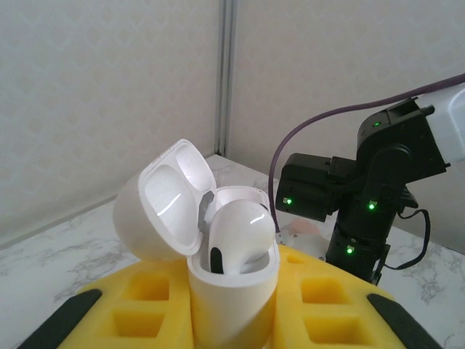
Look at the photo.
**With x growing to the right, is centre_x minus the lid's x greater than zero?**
yes

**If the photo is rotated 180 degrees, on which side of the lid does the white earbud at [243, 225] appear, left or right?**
left

